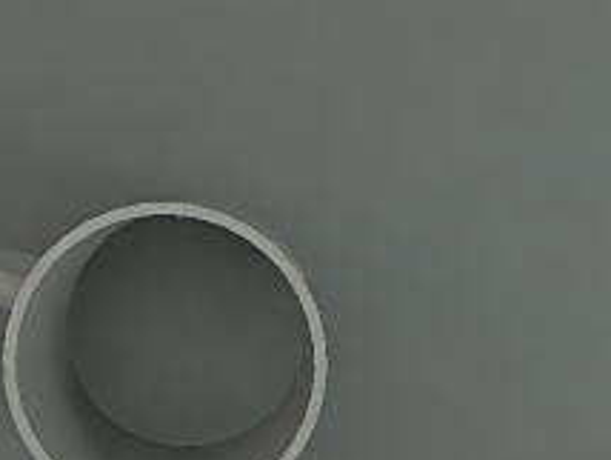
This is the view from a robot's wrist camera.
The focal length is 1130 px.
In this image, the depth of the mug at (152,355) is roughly 36.1 centimeters.
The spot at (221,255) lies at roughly 36.0 centimeters from the camera.
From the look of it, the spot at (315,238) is 36.5 centimeters from the camera.
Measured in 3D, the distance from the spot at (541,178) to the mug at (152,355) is 13.7 centimeters.
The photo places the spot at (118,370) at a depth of 36.1 centimeters.
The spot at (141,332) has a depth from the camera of 36.1 centimeters.
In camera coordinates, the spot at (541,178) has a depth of 36.7 centimeters.
